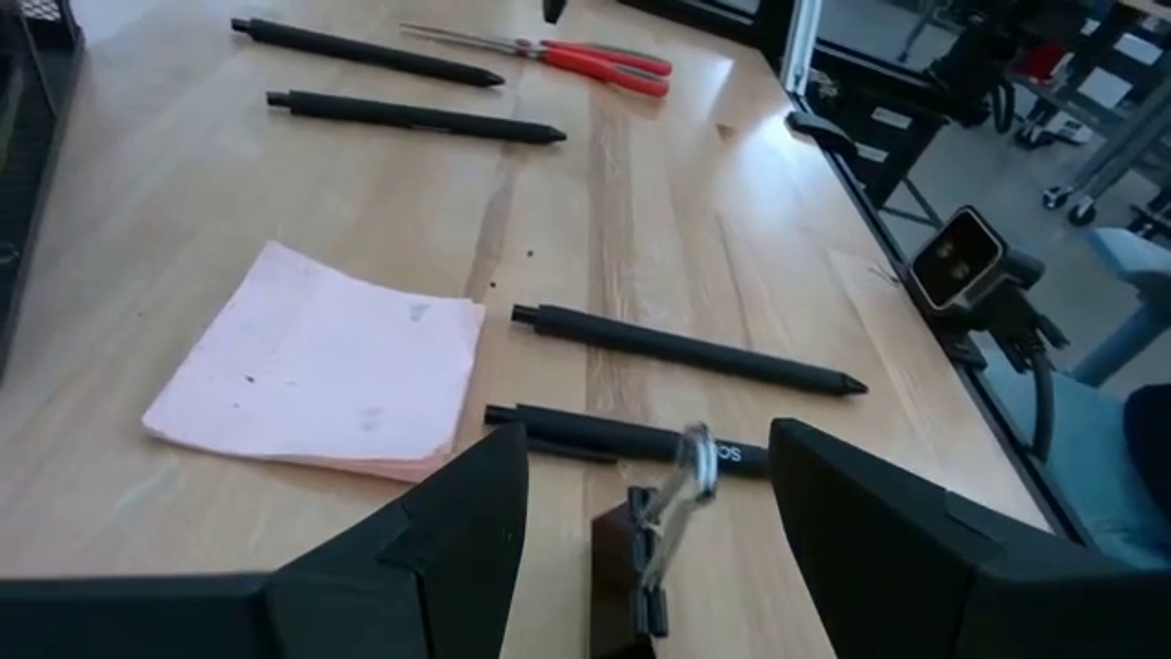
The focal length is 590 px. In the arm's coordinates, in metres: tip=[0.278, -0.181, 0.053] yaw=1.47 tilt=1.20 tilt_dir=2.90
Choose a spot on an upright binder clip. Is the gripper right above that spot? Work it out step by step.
Upright binder clip: at (661, 539)
Spot straight below the gripper: (544, 585)
Error right in the image ≈ 0.012 m
Error up in the image ≈ -0.008 m (as if seen from straight overhead; perspective puts the point's pixel above the landing spot)
Image right, in the arm's axes = (cos(yaw), sin(yaw)) = (cos(1.47), sin(1.47)) = (0.101, 0.995)
Image up, in the arm's axes = (-sin(yaw), cos(yaw)) = (-0.995, 0.101)
Move = error right × image right + error up × image up = 0.012 × (0.101, 0.995) + (-0.008) × (-0.995, 0.101) = (0.009, 0.011) m
Target = tip + move = (0.278, -0.181) + (0.009, 0.011) = (0.287, -0.170) m
Distance to move = √(0.009² + 0.011²) = 0.014 m
Lined up (within 0.02 m)? 0.014 < 0.02, so yes
